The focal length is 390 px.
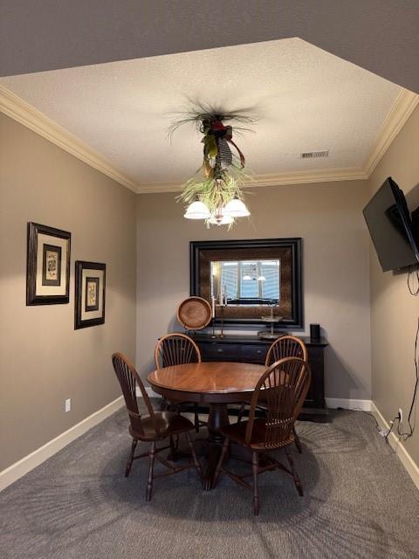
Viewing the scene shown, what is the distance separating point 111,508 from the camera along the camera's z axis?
2.44 metres

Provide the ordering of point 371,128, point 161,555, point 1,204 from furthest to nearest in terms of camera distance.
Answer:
point 371,128 > point 1,204 > point 161,555

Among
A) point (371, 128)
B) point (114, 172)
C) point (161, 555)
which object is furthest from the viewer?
point (114, 172)

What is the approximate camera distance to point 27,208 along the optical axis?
9.78 feet

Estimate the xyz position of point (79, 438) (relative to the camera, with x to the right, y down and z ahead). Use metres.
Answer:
(-1.19, 1.46, 3.59)

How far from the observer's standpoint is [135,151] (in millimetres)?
3834

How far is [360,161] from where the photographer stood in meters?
4.15

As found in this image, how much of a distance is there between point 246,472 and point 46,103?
3097mm

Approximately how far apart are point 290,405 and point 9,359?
1.99 meters

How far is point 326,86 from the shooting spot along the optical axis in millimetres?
2590

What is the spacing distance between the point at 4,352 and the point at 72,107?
6.08 ft

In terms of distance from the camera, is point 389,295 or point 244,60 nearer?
point 244,60

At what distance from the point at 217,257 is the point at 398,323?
2.27 m

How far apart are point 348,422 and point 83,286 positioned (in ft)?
9.82

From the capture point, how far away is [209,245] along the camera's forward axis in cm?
484

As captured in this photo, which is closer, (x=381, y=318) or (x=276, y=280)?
(x=381, y=318)

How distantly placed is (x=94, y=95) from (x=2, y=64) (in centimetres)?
120

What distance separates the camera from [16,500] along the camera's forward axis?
2.53 metres

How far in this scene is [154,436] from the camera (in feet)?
8.65

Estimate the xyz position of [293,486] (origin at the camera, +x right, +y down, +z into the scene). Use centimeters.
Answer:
(59, 144, 272)

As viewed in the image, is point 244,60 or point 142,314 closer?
point 244,60

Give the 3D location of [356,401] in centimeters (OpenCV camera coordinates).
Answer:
(167, 138, 443)

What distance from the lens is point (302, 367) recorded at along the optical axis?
2.55 meters
